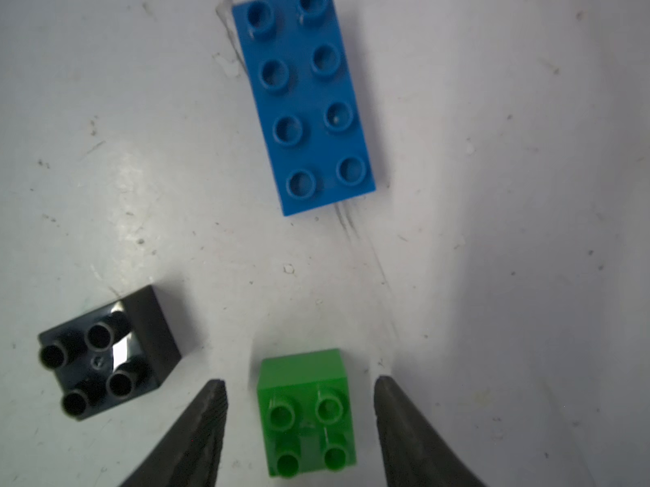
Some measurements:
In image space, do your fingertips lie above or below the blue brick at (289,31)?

below

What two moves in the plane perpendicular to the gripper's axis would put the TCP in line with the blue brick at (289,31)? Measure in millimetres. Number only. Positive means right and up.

(-3, 104)

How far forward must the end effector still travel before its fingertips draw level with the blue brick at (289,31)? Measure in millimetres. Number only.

42

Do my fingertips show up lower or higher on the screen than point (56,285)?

lower

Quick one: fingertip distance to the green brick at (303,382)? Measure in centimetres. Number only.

0.4

